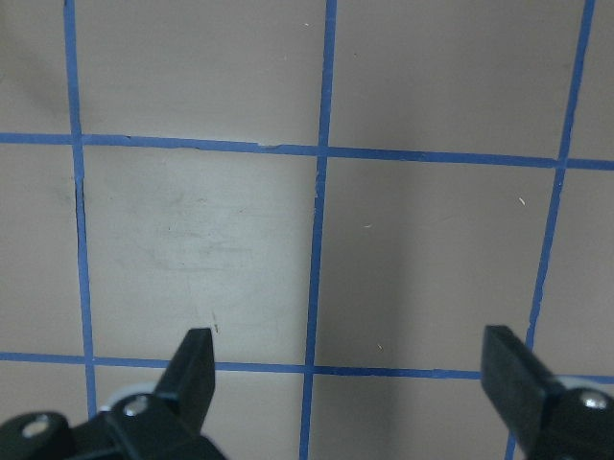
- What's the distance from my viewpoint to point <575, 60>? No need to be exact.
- It's 0.43 metres away.
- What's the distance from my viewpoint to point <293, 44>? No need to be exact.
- It's 0.42 metres away.
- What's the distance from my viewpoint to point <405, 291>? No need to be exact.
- It's 0.48 metres away.
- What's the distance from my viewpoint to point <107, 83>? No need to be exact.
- It's 0.43 metres away.
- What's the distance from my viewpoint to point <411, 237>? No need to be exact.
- It's 0.46 metres away.
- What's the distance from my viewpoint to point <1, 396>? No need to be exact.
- It's 0.50 metres away.
